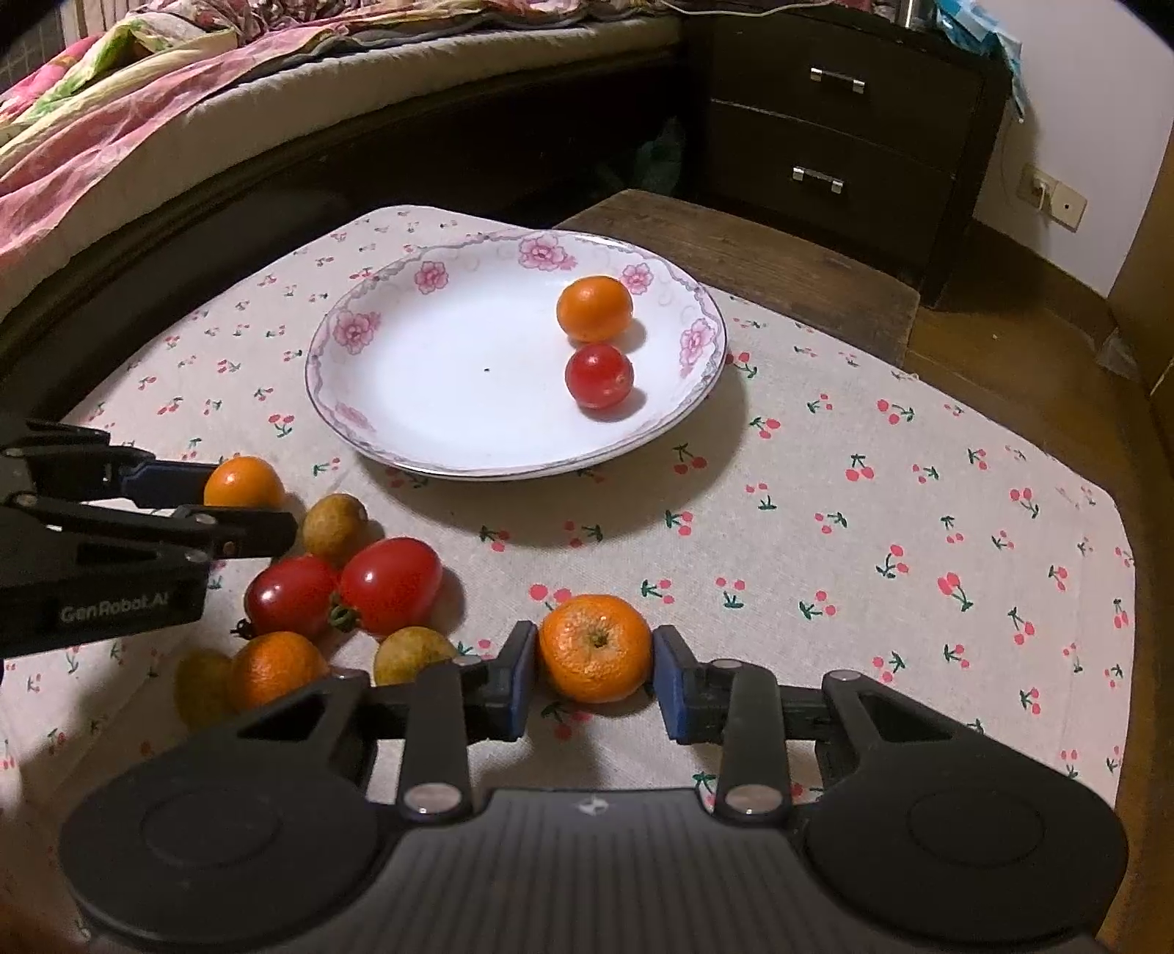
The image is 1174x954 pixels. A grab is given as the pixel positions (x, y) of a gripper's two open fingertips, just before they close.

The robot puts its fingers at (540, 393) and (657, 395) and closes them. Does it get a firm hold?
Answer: Yes

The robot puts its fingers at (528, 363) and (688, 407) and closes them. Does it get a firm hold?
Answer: No

